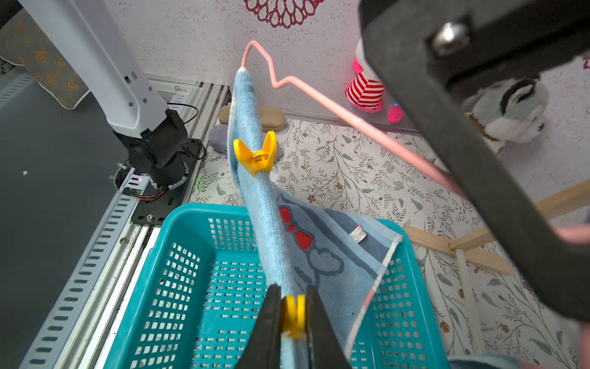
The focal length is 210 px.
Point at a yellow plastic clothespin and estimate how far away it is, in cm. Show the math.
Pixel: (259, 160)
Opposite edges: (237, 159), (277, 150)
Size in pixels = sqrt((277 - 237)**2 + (159 - 150)**2) = 41 px
Real size ~ 2.6 cm
Depth = focal length * real size / size in pixels = 210 * 2.6 / 41 = 13.3 cm
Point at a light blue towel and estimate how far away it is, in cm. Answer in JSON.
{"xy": [308, 250], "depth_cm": 33.8}
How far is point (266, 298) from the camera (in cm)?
8.4
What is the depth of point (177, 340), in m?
0.271
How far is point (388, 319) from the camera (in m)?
0.310
